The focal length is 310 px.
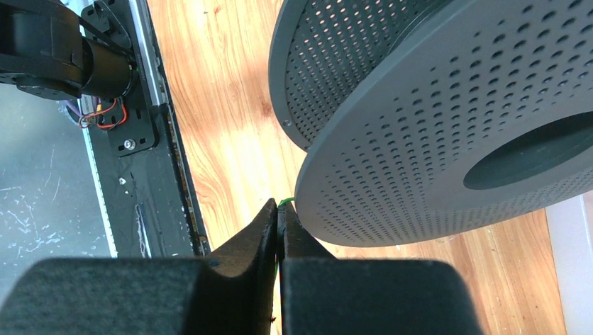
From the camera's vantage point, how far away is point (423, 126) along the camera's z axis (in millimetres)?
84

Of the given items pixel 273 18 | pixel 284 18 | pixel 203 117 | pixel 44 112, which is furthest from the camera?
pixel 44 112

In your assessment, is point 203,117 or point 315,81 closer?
point 315,81

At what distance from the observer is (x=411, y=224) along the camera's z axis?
0.510 ft

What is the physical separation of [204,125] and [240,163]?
0.216ft

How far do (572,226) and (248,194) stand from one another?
30.7 cm

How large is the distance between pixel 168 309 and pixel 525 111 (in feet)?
0.331

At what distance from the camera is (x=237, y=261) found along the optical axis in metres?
0.076

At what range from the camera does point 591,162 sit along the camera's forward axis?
0.132 metres

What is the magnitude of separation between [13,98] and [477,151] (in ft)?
1.969

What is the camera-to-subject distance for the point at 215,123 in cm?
35.7

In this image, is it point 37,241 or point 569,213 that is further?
point 37,241

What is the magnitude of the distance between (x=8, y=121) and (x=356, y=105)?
1.938 feet

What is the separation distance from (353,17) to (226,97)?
10.05 inches

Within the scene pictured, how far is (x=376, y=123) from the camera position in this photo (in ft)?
0.260

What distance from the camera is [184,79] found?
366 millimetres

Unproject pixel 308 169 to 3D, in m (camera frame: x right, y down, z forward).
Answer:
(0.004, 0.001, 0.092)

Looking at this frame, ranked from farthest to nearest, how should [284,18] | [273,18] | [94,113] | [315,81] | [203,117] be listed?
1. [94,113]
2. [203,117]
3. [273,18]
4. [315,81]
5. [284,18]

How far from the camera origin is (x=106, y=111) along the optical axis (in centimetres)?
38.4

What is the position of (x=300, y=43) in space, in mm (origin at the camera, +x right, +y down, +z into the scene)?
(2, -50, 123)

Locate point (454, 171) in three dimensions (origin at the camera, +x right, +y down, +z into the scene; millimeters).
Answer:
(57, 1, 110)

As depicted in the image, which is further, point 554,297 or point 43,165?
point 43,165

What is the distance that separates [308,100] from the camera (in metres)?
0.153
